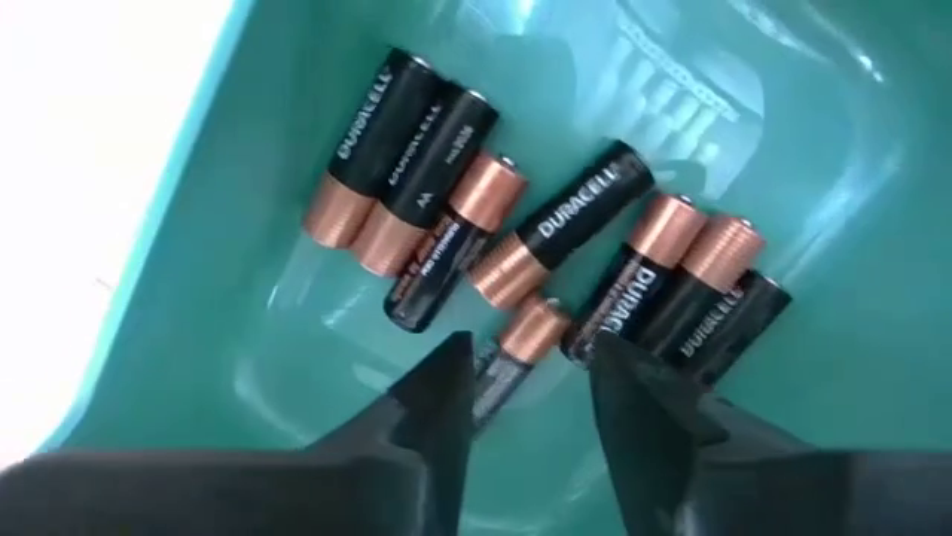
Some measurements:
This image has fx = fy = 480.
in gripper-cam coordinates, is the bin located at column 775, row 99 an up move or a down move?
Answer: To face the bin located at column 775, row 99 head-on, the arm should shift in its camera frame up.
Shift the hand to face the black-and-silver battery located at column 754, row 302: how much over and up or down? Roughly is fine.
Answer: To point right at the black-and-silver battery located at column 754, row 302, I need to shift 6 cm right and 1 cm up.
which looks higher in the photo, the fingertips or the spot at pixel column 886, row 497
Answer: In the photo, the fingertips appear higher than the spot at pixel column 886, row 497.
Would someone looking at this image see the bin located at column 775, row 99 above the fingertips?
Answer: Yes.
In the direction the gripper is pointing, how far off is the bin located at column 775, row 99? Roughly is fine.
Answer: The gripper's remaining advance to be level with the bin located at column 775, row 99 is 2 cm.
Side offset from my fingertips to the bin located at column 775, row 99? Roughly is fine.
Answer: The sideways correction needed to align the end effector with the bin located at column 775, row 99 is 6 cm right.
